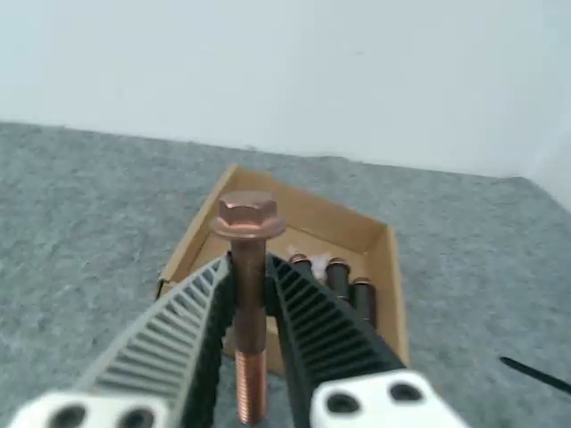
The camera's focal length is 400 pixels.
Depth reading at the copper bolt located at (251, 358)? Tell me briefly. Maybe 13.7 centimetres.
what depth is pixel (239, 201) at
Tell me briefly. About 11.3 centimetres.
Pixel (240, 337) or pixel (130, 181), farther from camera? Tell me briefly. Pixel (130, 181) is deeper.
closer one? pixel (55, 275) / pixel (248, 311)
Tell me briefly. pixel (248, 311)
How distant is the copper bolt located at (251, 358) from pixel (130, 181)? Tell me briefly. 31.0 centimetres
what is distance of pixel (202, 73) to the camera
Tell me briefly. Around 44.5 centimetres.
